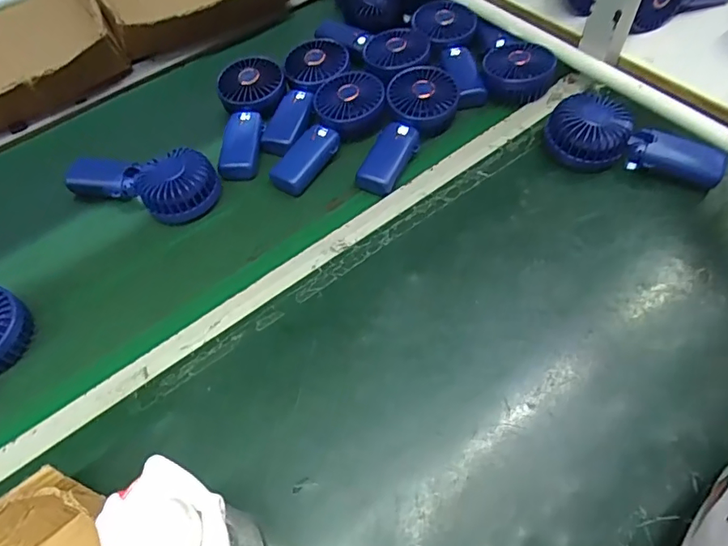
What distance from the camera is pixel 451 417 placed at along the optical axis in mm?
444

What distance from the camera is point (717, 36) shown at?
67.3cm

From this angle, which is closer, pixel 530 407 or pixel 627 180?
pixel 530 407

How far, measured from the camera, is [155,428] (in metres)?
0.440

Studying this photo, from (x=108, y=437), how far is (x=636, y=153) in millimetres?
594

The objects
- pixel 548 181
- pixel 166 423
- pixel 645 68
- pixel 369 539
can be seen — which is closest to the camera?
pixel 369 539

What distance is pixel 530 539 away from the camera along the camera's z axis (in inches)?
15.37

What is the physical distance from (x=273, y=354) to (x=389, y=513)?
6.75 inches

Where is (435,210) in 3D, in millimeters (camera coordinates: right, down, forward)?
(77, -68, 560)

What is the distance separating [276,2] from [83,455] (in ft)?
2.272

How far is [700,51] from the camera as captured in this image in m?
0.668

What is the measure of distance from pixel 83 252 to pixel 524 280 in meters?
0.489

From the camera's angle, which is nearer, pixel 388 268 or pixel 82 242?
pixel 388 268

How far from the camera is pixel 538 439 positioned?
0.428 m

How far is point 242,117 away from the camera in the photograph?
2.092 ft

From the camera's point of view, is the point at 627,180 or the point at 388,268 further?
the point at 627,180

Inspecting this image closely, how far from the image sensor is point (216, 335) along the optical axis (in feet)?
1.613

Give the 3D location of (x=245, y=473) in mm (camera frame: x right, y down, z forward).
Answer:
(-97, 164, 420)

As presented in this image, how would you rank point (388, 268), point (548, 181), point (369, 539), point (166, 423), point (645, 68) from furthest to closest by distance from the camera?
point (645, 68) > point (548, 181) > point (388, 268) > point (166, 423) > point (369, 539)

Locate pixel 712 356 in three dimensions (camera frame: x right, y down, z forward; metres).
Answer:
(0.308, 0.073, 0.459)

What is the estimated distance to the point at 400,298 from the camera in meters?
0.501

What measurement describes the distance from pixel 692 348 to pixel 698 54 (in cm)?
41.8

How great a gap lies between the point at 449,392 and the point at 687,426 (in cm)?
19.2
